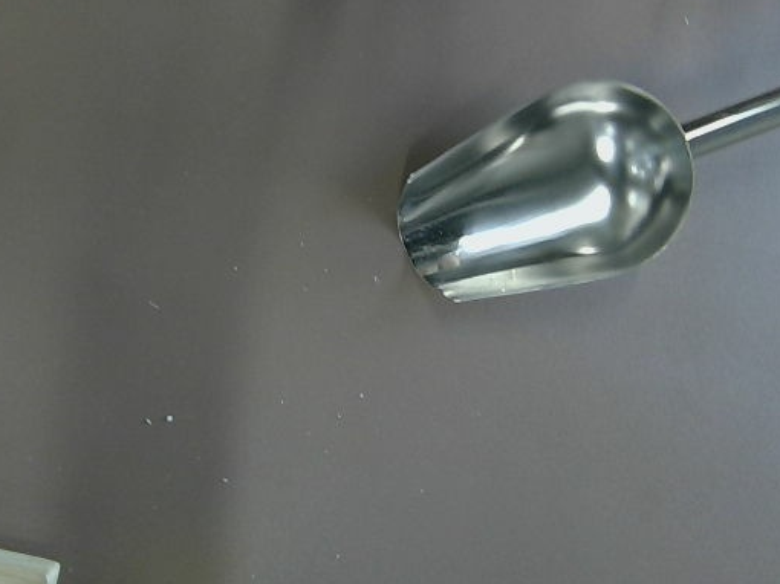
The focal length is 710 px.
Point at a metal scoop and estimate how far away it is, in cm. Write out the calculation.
Pixel: (571, 190)
Edge pixels: (596, 82), (672, 234)
Apparent span = √((672 - 596)² + (234 - 82)²) = 170 px
Actual span ≈ 8.5 cm
Depth = focal length × actual span / apparent span = 710 × 8.5 / 170 = 35.5 cm
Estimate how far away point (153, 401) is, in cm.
37.4
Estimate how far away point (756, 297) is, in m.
0.40
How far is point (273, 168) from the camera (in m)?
0.38
